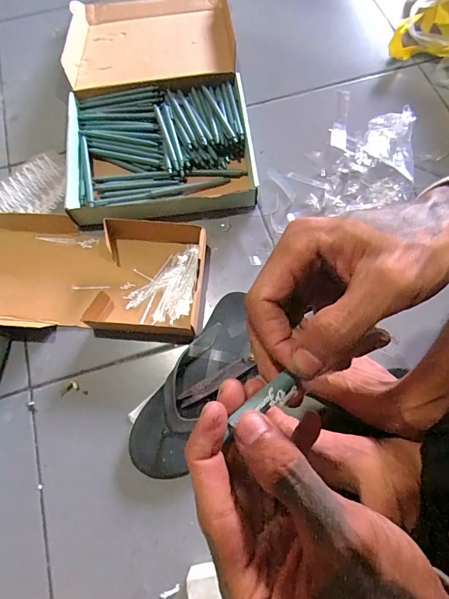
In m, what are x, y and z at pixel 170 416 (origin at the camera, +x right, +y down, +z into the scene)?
(-0.069, 0.149, 0.493)

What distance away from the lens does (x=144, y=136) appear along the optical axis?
644mm

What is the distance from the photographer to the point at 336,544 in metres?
0.154

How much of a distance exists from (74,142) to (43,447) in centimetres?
48.0

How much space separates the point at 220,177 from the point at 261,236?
0.417ft

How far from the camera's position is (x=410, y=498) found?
1.262 ft

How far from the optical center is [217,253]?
59.6 cm

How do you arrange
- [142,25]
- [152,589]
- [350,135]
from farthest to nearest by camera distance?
[142,25] → [350,135] → [152,589]

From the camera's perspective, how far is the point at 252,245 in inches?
23.68

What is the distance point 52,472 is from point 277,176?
0.553 m

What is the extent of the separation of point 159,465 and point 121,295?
0.245m

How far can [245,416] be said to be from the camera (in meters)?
0.188

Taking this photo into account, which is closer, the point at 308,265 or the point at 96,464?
the point at 308,265

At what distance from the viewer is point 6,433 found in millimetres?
525

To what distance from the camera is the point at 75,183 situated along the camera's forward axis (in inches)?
24.00

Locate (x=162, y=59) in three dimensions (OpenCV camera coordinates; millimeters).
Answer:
(-123, -476, 723)

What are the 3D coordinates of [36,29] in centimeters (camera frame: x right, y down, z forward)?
(-40.6, -58.2, 78.4)

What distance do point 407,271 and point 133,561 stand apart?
1.596 feet

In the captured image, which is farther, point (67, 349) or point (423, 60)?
point (423, 60)

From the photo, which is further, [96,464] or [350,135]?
[350,135]

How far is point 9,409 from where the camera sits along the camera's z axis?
533mm

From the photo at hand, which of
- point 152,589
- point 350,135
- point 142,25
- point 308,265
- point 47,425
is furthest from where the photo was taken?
point 142,25

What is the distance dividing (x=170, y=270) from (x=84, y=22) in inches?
22.11
